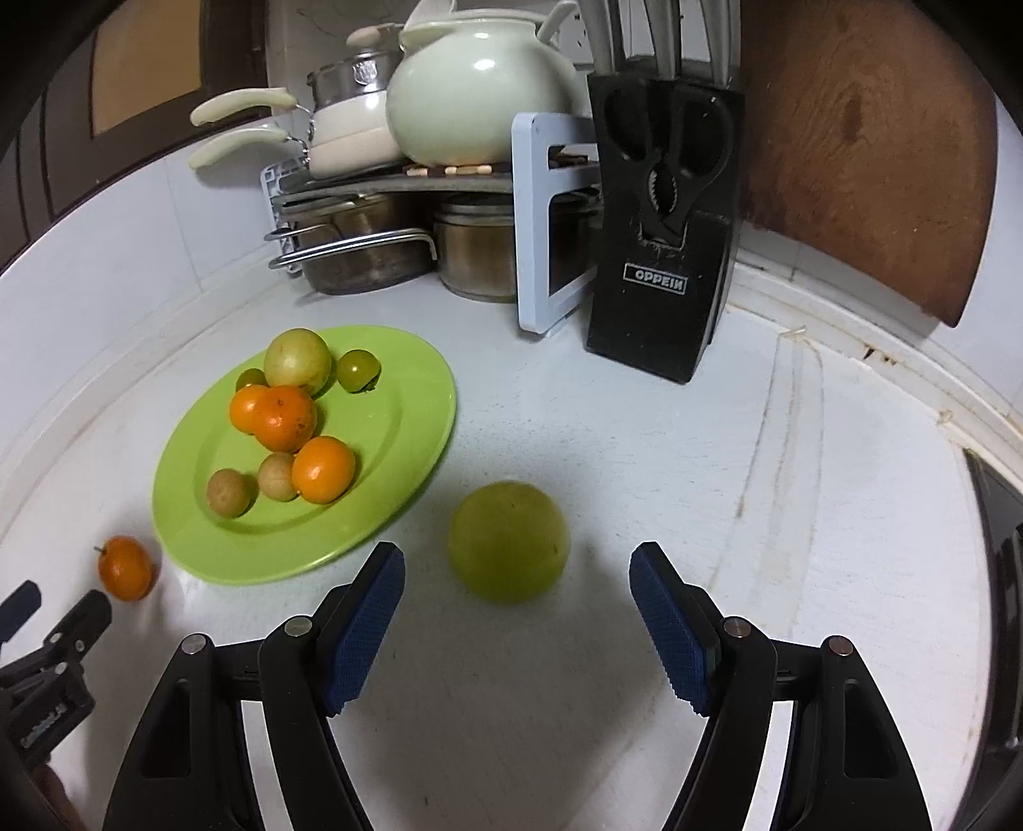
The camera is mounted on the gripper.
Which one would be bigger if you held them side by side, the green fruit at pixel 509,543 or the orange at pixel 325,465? The green fruit.
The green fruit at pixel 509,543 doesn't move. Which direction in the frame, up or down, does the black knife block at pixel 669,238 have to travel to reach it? Down.
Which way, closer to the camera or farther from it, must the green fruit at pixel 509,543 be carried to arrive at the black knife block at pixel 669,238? Farther.
